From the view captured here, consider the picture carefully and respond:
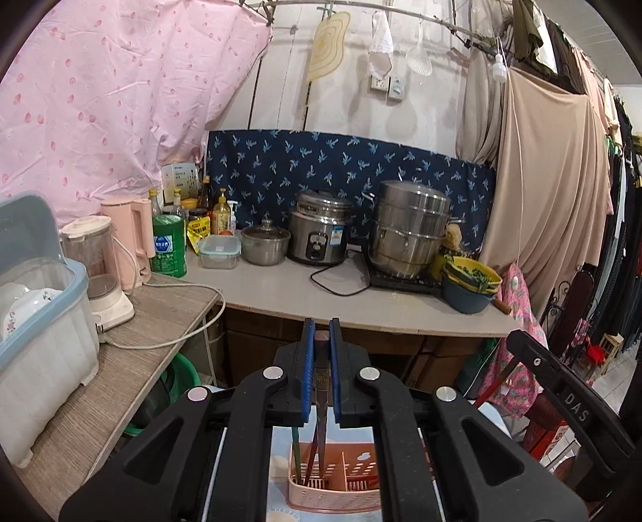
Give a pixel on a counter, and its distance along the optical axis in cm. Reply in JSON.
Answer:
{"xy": [280, 292], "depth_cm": 72.6}

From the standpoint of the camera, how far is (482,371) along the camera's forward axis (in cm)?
82.0

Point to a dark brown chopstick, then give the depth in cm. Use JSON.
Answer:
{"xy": [321, 406], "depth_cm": 11.1}

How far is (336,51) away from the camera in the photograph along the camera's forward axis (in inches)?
28.23

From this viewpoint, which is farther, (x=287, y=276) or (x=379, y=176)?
(x=379, y=176)

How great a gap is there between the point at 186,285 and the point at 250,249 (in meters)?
0.297

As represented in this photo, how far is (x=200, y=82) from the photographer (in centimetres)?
72.1

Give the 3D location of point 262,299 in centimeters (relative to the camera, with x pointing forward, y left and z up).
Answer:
(68.2, 16.8, -11.0)

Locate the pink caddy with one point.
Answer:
[335, 487]

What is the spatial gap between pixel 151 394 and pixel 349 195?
107.4 cm

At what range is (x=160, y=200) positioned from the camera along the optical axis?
0.847 m

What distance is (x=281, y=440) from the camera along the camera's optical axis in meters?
0.332

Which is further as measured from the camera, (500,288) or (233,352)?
(500,288)

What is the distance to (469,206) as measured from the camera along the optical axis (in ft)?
3.293

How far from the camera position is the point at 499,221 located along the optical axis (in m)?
0.938

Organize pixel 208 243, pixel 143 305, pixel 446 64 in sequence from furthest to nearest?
pixel 446 64, pixel 208 243, pixel 143 305

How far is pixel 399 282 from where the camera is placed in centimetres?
83.2

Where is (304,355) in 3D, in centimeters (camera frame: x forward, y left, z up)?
(9.2, 0.7, -3.7)

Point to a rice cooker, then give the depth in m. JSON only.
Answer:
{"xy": [318, 233], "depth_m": 0.878}

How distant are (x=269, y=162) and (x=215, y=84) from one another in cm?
47.2

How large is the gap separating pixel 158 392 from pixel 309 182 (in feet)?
3.310
